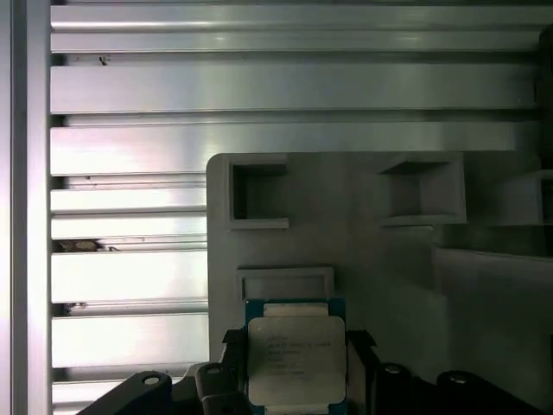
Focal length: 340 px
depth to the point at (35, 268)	21.0cm
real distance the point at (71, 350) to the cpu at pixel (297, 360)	15.5cm
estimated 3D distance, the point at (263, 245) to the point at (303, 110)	9.1cm
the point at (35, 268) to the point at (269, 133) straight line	16.9cm
